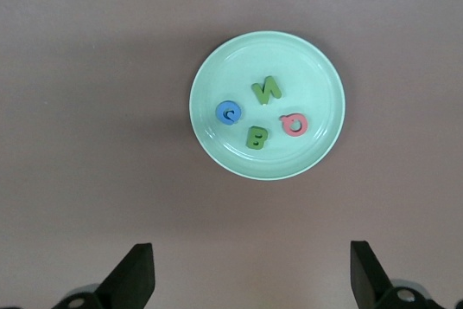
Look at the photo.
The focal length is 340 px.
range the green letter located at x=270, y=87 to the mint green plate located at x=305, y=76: 4.7 centimetres
